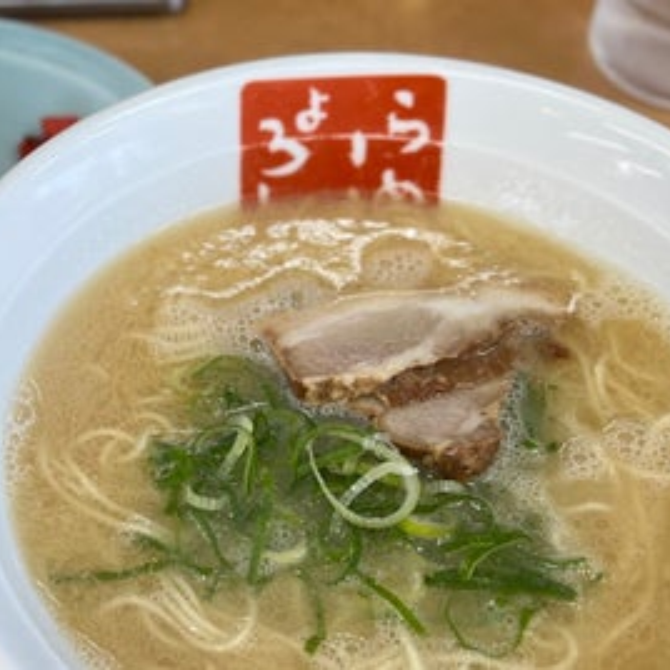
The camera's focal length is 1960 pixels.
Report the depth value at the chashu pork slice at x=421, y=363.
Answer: 42.5 centimeters
